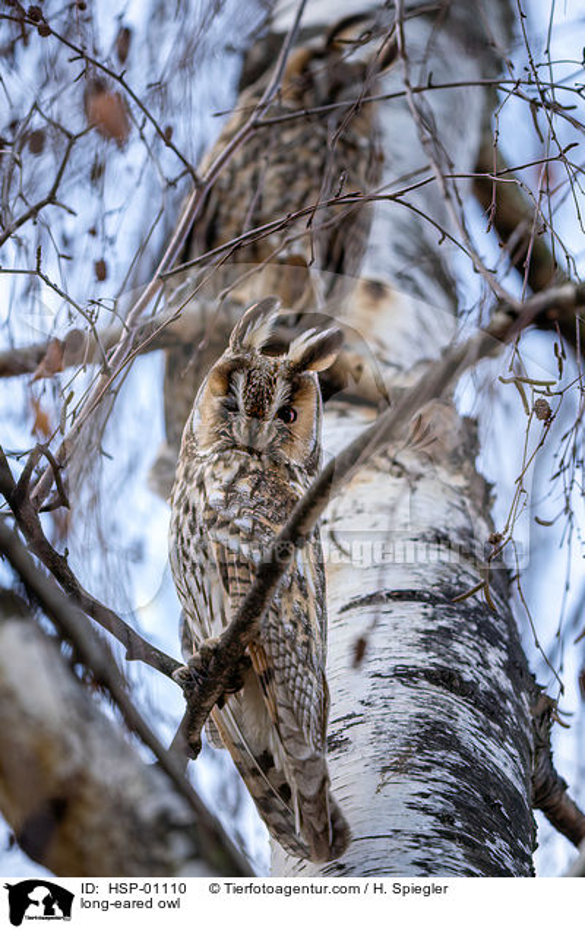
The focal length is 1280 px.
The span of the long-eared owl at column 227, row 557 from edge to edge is 3.8 inches.
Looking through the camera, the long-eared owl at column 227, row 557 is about 32.6 inches away.
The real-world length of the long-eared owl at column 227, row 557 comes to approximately 13.8 inches.
